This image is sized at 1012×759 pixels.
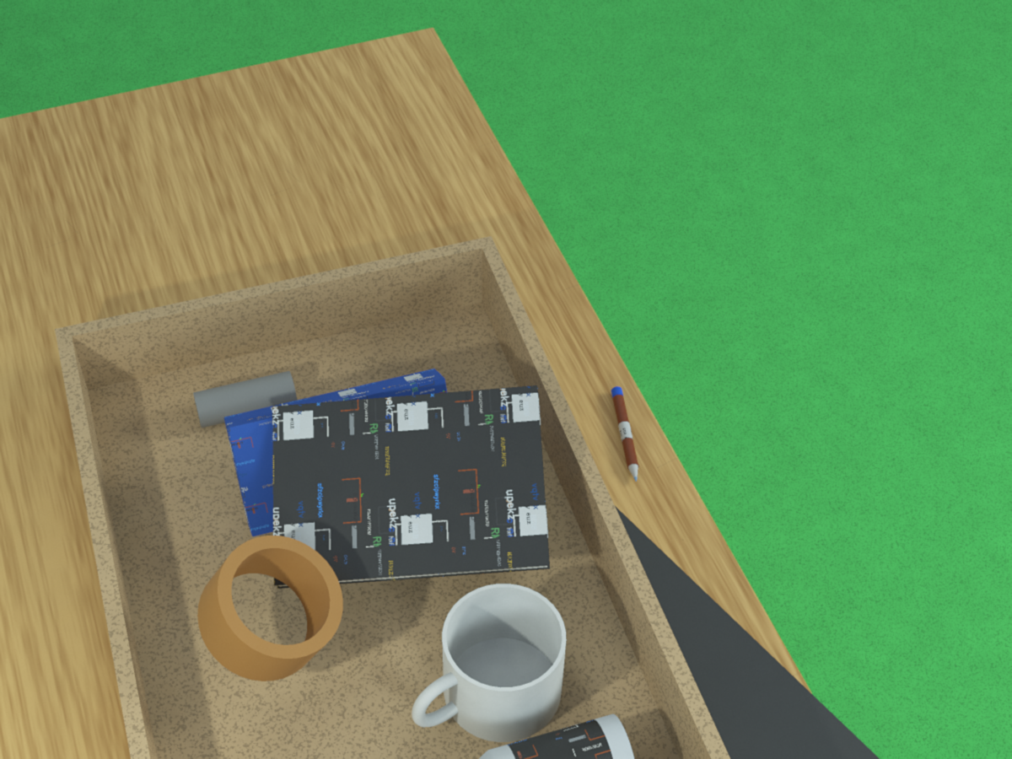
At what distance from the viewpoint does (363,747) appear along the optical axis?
1.136 meters

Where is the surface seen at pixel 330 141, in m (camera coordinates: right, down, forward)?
(-0.187, -0.253, 1.598)

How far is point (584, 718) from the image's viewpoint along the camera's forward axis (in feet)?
3.790

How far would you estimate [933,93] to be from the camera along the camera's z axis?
312.5 centimetres

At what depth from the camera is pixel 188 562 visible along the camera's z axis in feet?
4.075

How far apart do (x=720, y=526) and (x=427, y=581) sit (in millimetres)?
1232

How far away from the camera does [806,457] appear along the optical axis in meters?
2.490

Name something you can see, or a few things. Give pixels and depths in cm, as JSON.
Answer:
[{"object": "mug", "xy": [498, 655], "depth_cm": 118.5}]

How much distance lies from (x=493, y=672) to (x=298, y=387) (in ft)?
1.129

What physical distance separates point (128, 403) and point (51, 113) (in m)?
0.435

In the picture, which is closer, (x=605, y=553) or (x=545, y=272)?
(x=605, y=553)

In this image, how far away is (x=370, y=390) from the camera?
4.090ft

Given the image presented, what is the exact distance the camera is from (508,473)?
1.182m

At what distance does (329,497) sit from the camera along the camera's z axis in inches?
46.75

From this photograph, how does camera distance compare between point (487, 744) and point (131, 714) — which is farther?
point (487, 744)

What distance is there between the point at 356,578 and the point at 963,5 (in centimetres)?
263.2

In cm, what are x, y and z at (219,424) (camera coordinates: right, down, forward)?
(-25.5, 4.0, 133.8)

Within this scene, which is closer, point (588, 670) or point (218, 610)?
point (218, 610)
